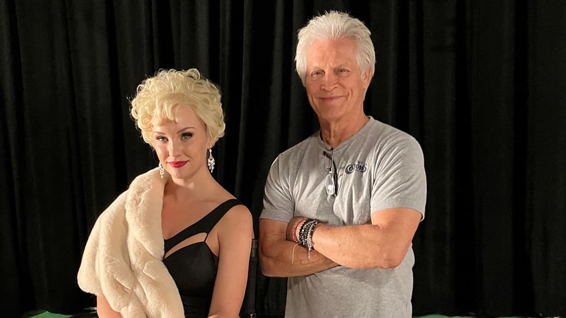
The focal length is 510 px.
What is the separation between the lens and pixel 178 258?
60.4 inches

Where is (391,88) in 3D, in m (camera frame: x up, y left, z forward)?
(0.34, -0.52, 2.44)

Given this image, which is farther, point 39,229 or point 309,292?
point 39,229

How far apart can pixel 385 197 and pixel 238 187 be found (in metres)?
1.20

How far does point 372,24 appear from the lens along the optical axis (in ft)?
8.07

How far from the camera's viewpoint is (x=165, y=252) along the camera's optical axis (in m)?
1.55

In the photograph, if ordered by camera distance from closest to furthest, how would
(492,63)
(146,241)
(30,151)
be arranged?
(146,241) → (492,63) → (30,151)

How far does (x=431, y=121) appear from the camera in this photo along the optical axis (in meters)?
2.45

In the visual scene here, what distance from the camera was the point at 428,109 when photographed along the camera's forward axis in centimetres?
245

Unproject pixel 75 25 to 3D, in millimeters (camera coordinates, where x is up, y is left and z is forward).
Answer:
(714, 1112, 2742)

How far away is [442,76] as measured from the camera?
2.42 m

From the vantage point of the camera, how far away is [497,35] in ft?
7.76

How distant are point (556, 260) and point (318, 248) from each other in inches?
57.5

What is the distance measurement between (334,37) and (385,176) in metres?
0.47

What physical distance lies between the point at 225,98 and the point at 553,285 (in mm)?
1807

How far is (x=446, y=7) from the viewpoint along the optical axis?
94.3 inches

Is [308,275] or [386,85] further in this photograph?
[386,85]

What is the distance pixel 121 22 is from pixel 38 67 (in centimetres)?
56

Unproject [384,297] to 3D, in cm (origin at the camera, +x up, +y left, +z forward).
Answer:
(-42, -31, 155)

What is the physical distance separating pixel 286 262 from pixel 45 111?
1897 mm

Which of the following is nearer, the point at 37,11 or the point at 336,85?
the point at 336,85

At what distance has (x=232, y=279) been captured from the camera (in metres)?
1.49

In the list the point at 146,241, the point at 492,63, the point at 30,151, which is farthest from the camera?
the point at 30,151
